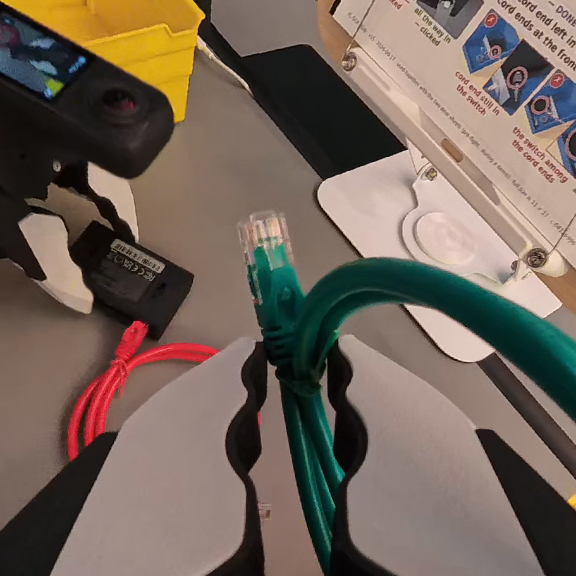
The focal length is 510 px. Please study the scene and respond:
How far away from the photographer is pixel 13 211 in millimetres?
295

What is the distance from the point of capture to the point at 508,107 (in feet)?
1.08

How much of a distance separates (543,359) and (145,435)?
6.8 cm

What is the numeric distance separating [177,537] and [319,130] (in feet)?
1.76

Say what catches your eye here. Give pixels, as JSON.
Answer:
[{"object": "green cord", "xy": [551, 377]}]

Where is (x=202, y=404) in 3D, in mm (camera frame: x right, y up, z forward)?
(-17, -25, 100)

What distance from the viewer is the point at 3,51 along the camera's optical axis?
0.25 meters

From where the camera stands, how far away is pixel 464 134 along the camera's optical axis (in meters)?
0.35

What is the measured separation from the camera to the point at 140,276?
1.257 feet

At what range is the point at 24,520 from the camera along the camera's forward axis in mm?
74

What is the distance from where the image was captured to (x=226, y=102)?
56.2cm

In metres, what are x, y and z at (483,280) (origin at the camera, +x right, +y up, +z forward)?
(0.183, 0.001, 0.479)

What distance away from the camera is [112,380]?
1.136 feet
